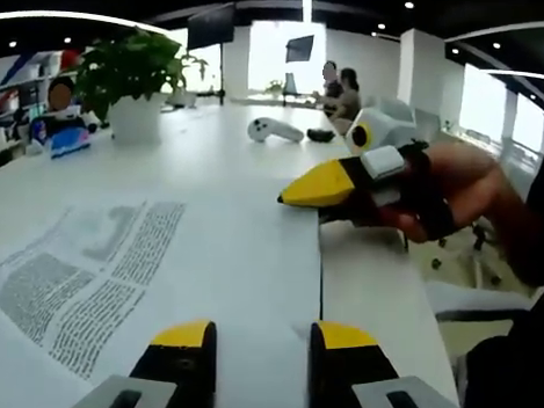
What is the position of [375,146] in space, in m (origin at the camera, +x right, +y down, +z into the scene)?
(0.105, -0.059, 0.230)

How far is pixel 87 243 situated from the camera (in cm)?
17.3

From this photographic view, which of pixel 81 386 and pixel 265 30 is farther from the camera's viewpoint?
pixel 265 30

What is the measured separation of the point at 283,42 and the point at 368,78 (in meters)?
1.966

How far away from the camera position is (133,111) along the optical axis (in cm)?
52.1

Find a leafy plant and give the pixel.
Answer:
(127, 67)

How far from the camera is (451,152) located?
18.1 centimetres

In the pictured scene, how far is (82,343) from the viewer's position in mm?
89

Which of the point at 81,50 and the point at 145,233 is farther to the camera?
the point at 81,50

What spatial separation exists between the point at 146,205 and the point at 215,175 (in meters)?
0.129

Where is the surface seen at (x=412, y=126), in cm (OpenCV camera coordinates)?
(14.5, -8.2, 21.6)

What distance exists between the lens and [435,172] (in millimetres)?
184

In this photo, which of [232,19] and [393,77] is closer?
[232,19]

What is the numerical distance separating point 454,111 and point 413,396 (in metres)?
5.535

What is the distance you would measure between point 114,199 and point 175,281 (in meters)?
0.171

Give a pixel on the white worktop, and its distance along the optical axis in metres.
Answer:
(224, 159), 0.423 metres

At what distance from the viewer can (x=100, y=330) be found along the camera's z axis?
10.1 centimetres

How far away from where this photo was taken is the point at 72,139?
1.701 ft

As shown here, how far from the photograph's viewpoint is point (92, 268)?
14.6cm
